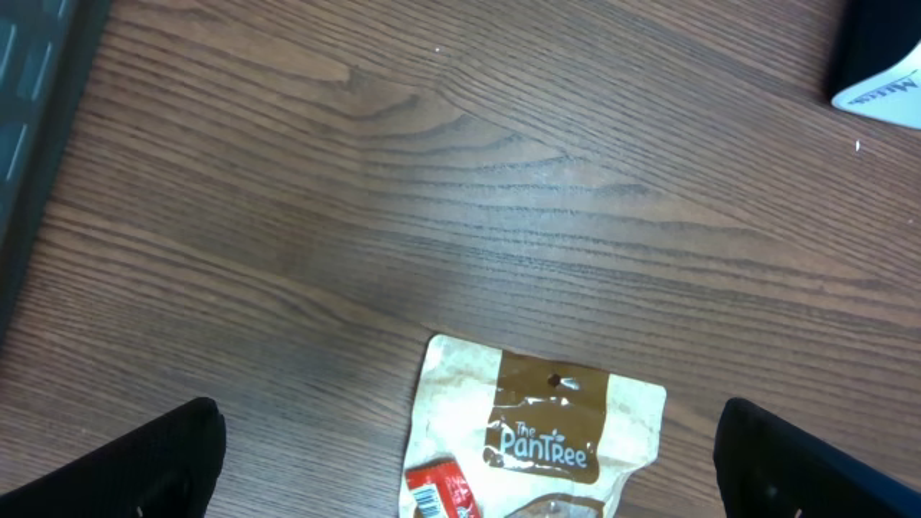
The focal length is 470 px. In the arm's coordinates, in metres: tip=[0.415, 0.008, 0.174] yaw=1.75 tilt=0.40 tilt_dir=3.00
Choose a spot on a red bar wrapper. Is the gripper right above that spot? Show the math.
Red bar wrapper: at (439, 488)
Where the gripper would land: (420, 294)
Offset right in the image ≈ 0.012 m
Offset up in the image ≈ -0.120 m
Image right, in the arm's axes = (cos(yaw), sin(yaw)) = (cos(1.75), sin(1.75)) = (-0.178, 0.984)
Image up, in the arm's axes = (-sin(yaw), cos(yaw)) = (-0.984, -0.178)
Move = offset right × image right + offset up × image up = 0.012 × (-0.178, 0.984) + (-0.120) × (-0.984, -0.178) = (0.116, 0.033) m
Goal = tip + move = (0.415, 0.008) + (0.116, 0.033) = (0.531, 0.041) m
Length of the move = √(0.116² + 0.033²) = 0.121 m
Lined up (within 0.02 m)? 0.121 ≥ 0.02, so no
